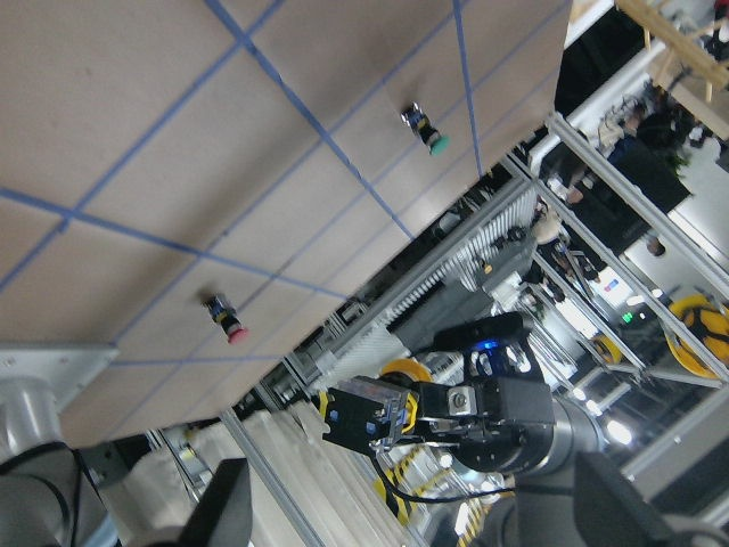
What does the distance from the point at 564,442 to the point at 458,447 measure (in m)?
0.093

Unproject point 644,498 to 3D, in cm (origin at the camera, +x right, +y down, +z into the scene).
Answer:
(6.2, 5.0, 11.8)

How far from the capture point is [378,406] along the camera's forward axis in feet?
1.259

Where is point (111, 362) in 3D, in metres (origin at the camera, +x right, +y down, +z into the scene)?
(-0.415, 0.141, 0.855)

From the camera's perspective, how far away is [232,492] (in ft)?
0.417

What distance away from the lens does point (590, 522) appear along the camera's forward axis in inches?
5.31

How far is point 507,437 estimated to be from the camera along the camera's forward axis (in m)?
0.417

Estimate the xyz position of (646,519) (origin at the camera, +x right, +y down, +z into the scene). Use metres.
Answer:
(0.059, 0.051, 0.111)

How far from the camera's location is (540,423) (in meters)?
0.423

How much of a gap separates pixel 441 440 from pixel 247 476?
30.2cm

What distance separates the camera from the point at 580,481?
14.1 cm

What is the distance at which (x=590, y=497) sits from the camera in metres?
0.134

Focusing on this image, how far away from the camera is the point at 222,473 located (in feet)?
0.443

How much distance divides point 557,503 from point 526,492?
2.6 cm

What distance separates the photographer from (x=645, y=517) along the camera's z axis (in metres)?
0.111
